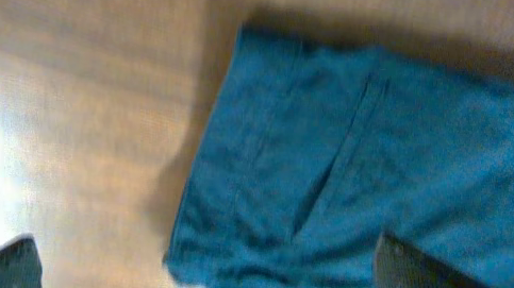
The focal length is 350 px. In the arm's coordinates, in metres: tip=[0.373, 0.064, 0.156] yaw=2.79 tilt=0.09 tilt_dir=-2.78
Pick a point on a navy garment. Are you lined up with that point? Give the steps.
Navy garment: pixel (365, 142)
Where the gripper would land: (193, 89)
Gap right in the picture ≈ 0.121 m
Gap up in the picture ≈ -0.032 m
Picture right, in the arm's axes = (cos(yaw), sin(yaw)) = (cos(2.79), sin(2.79)) = (-0.939, 0.344)
Picture up, in the arm's axes = (-sin(yaw), cos(yaw)) = (-0.344, -0.939)
Move = gap right × picture right + gap up × picture up = 0.121 × (-0.939, 0.344) + (-0.032) × (-0.344, -0.939) = (-0.103, 0.072) m
New position = tip + move = (0.373, 0.064) + (-0.103, 0.072) = (0.270, 0.136) m
Distance to move = √((-0.103)² + 0.072²) = 0.126 m
Lined up (within 0.02 m)? 0.126 ≥ 0.02, so no
